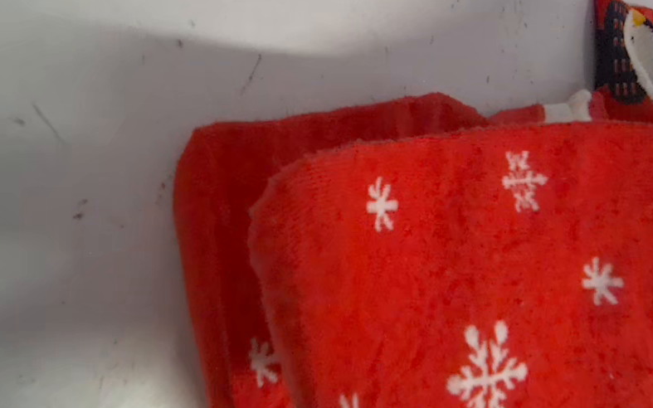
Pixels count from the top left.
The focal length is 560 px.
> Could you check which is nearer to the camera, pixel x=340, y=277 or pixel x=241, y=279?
The closer one is pixel x=340, y=277.
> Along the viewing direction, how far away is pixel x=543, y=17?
Approximately 262 mm.
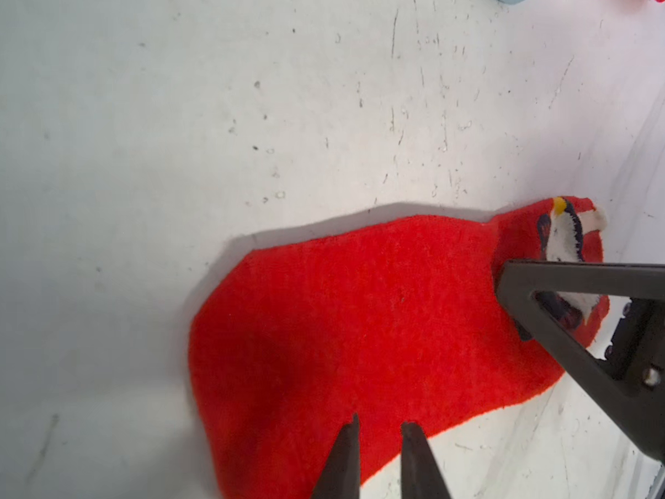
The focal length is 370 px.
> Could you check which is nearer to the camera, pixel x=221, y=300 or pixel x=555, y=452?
The closer one is pixel x=221, y=300.
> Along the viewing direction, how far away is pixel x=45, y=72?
Approximately 90 mm.
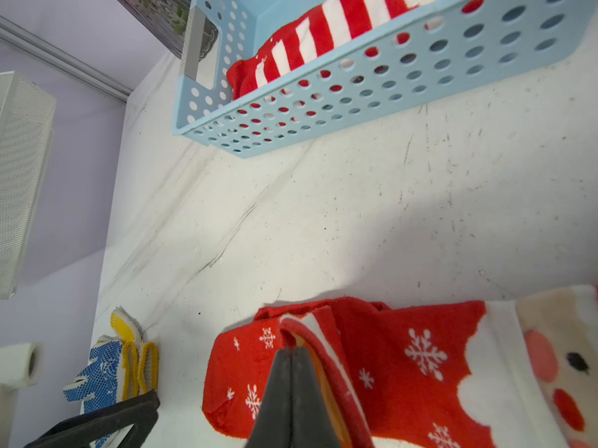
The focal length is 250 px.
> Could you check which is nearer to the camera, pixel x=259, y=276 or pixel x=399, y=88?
The closer one is pixel x=399, y=88.
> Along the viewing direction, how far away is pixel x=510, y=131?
Approximately 156 mm.
